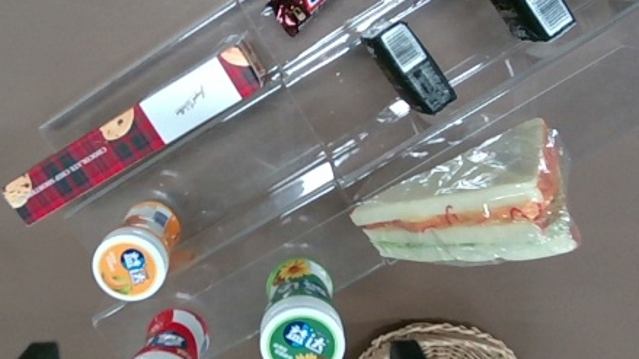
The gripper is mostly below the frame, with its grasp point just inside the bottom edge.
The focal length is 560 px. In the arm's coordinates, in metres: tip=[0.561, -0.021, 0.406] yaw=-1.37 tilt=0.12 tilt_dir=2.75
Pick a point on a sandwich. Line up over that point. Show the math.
Sandwich: pixel (489, 204)
Spot straight below the gripper: (283, 115)
Gap right in the image ≈ 0.128 m
Gap up in the image ≈ -0.019 m
Image right, in the arm's axes = (cos(yaw), sin(yaw)) = (cos(-1.37), sin(-1.37)) = (0.199, -0.980)
Image up, in the arm's axes = (-sin(yaw), cos(yaw)) = (0.980, 0.199)
Move = gap right × image right + gap up × image up = 0.128 × (0.199, -0.980) + (-0.019) × (0.980, 0.199) = (0.007, -0.129) m
New position = tip + move = (0.561, -0.021) + (0.007, -0.129) = (0.568, -0.150) m
Distance to move = √(0.007² + (-0.129)²) = 0.129 m
Lined up before moving (within 0.02 m)? 0.129 ≥ 0.02, so no
